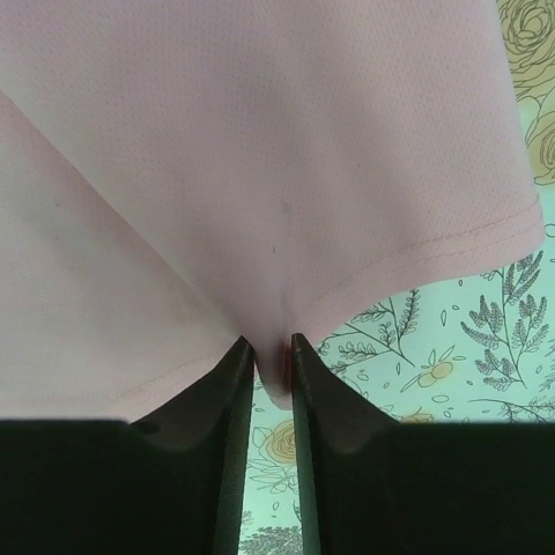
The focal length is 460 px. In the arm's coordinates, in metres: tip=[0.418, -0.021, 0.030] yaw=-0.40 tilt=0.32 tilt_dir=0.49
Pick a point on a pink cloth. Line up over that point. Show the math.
Pink cloth: at (148, 182)
Going straight down, the gripper lands at: (267, 327)
Offset right in the picture: about -0.031 m
Offset up in the picture: about 0.053 m
Picture right, in the arm's axes = (cos(yaw), sin(yaw)) = (cos(-0.40), sin(-0.40)) = (0.921, -0.389)
Picture up, in the arm's axes = (-sin(yaw), cos(yaw)) = (0.389, 0.921)
Move = offset right * picture right + offset up * picture up = -0.031 * (0.921, -0.389) + 0.053 * (0.389, 0.921) = (-0.008, 0.061) m
Goal = tip + move = (0.418, -0.021) + (-0.008, 0.061) = (0.410, 0.040) m
Distance to move = sqrt((-0.008)^2 + 0.061^2) = 0.062 m
Lined up before moving (within 0.02 m)? 0.062 >= 0.02, so no
